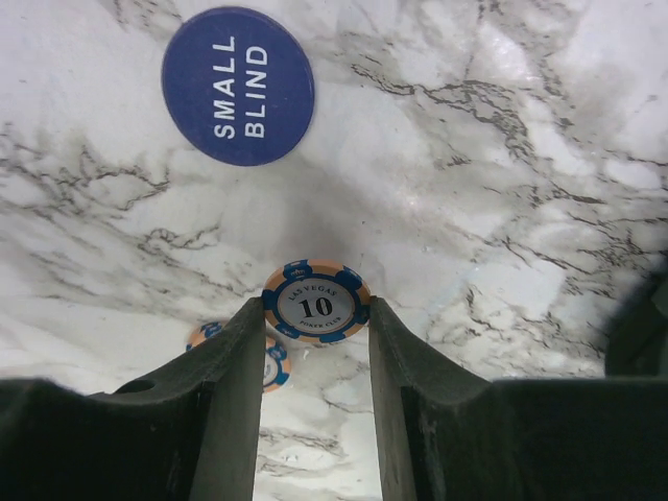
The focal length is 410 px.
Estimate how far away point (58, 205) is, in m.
0.154
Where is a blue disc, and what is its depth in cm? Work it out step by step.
Pixel: (237, 77)
Edges: (163, 86), (313, 86)
Size in pixels = 313 − 163 = 150 px
Real size ≈ 4.7 cm
Distance = focal length × real size / size in pixels = 410 × 4.7 / 150 = 12.8 cm
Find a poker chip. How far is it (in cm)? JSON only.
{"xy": [316, 300], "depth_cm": 14.4}
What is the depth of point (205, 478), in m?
0.068
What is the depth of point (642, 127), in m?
0.136
